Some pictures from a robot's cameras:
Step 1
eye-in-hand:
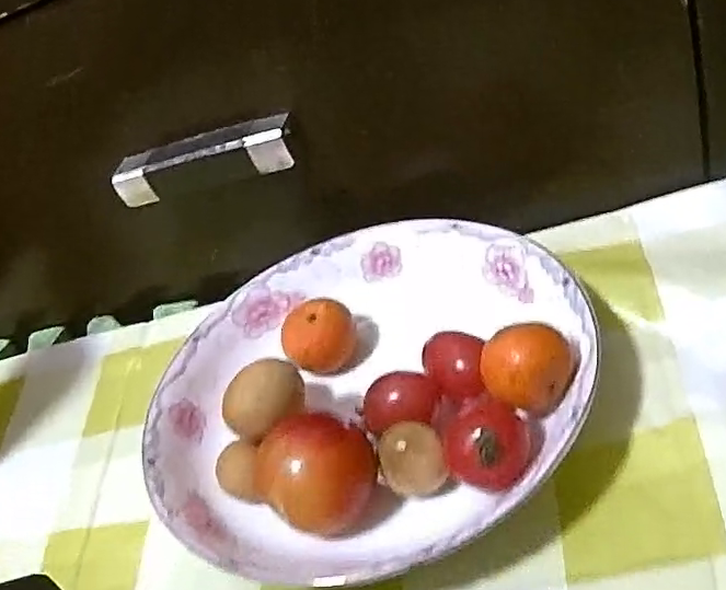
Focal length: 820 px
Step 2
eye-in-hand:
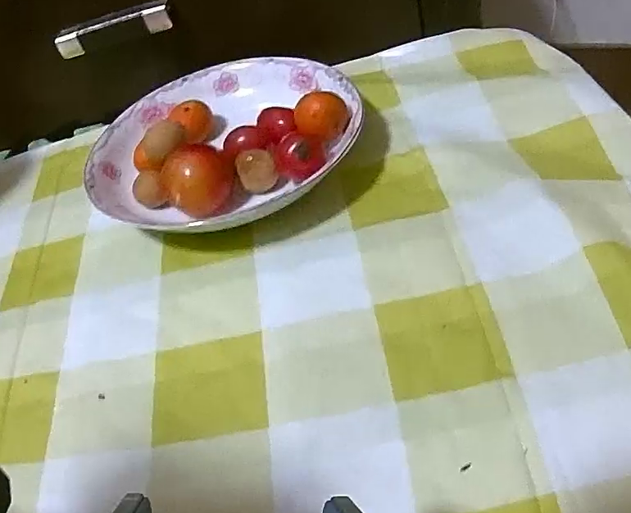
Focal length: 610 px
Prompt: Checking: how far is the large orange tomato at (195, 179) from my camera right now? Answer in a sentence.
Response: Its depth is about 34.9 centimeters.

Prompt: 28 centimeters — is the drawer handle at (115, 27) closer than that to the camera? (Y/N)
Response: N.

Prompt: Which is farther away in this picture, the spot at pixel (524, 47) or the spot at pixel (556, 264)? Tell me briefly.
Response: Probably the spot at pixel (524, 47).

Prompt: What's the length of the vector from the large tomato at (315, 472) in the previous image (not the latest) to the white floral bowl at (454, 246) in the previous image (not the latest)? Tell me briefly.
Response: Just about 13.5 centimeters.

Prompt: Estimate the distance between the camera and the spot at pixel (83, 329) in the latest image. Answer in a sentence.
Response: It's roughly 33.1 centimeters from the lens.

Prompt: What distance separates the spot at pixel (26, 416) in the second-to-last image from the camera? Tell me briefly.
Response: Depth: 42.2 centimeters.

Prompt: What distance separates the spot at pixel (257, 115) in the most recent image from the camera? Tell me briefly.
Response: Close to 42.9 centimeters.

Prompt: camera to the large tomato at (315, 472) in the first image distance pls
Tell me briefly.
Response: Roughly 27.6 centimeters from the viewpoint.

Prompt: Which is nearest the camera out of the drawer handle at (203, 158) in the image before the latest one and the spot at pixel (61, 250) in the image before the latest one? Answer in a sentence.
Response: It looks like the drawer handle at (203, 158) in the image before the latest one is nearer.

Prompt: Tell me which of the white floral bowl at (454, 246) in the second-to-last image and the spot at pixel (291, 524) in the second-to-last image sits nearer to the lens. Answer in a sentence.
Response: The spot at pixel (291, 524) in the second-to-last image is closest.

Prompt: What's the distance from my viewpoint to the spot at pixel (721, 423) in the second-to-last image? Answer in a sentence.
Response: The depth is 27.5 centimeters.

